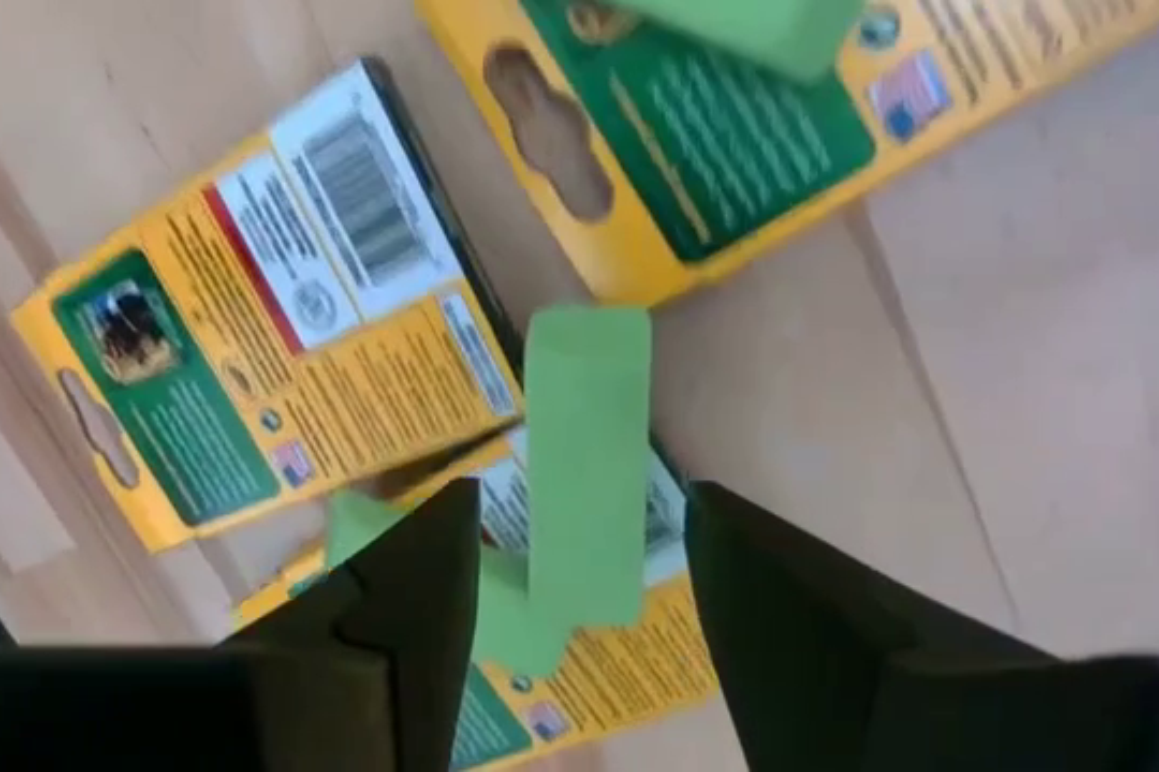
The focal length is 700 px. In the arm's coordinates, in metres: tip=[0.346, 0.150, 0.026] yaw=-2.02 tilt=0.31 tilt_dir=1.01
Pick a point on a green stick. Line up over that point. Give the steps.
Green stick: pixel (587, 464)
Where the gripper would land: (599, 478)
Error right in the image ≈ -0.002 m
Error up in the image ≈ 0.002 m
Image right, in the arm's axes = (cos(yaw), sin(yaw)) = (cos(-2.02), sin(-2.02)) = (-0.434, -0.901)
Image up, in the arm's axes = (-sin(yaw), cos(yaw)) = (0.901, -0.434)
Move = error right × image right + error up × image up = -0.002 × (-0.434, -0.901) + 0.002 × (0.901, -0.434) = (0.003, 0.001) m
Goal = tip + move = (0.346, 0.150) + (0.003, 0.001) = (0.349, 0.151) m
Length of the move = √(0.003² + 0.001²) = 0.003 m
Lined up before moving (within 0.02 m)? 0.003 < 0.02, so yes
